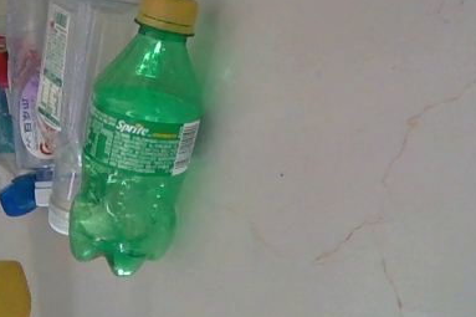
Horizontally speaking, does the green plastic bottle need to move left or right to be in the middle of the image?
right
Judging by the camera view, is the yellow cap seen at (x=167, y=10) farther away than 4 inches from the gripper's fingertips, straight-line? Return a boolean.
true
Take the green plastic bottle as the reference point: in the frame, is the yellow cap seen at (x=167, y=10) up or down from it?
up
